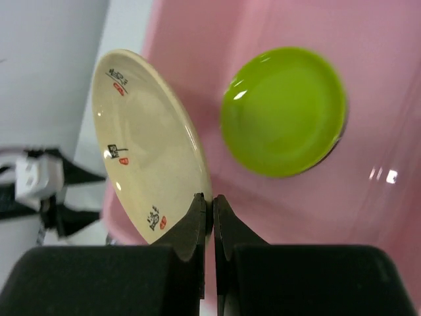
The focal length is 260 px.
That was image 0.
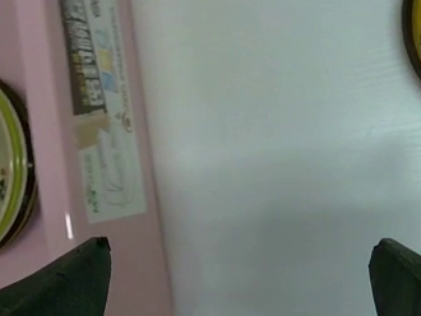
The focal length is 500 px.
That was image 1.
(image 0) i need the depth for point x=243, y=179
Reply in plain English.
Roughly 369 millimeters from the viewpoint.

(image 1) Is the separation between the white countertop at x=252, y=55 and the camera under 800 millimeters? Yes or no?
yes

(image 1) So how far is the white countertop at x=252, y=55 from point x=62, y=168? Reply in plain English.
Around 165 millimeters, point to point.

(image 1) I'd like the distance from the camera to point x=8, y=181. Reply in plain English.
I'd say 359 millimeters.

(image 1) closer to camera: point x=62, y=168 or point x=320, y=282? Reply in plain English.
That would be point x=62, y=168.

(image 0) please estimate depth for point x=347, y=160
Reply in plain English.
It's 296 millimeters away.

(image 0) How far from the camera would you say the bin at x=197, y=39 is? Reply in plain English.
322 millimeters, roughly.

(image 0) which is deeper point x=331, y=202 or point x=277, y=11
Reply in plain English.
Point x=277, y=11 is the farther one.

